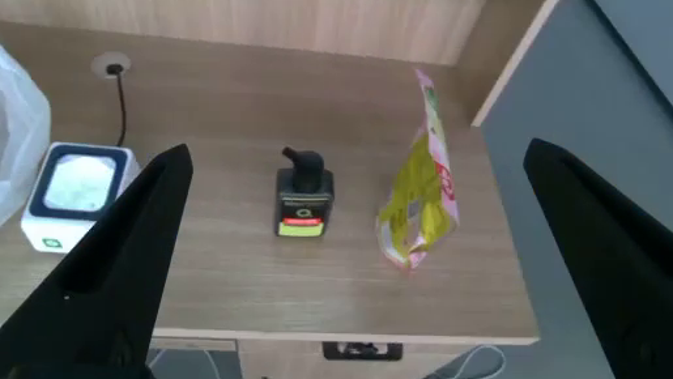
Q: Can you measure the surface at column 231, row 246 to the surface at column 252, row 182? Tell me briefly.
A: Somewhere around 10.1 cm.
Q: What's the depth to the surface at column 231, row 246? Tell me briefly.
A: It's about 53.6 cm away.
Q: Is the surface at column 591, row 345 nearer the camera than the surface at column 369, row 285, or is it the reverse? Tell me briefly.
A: It's the surface at column 369, row 285.
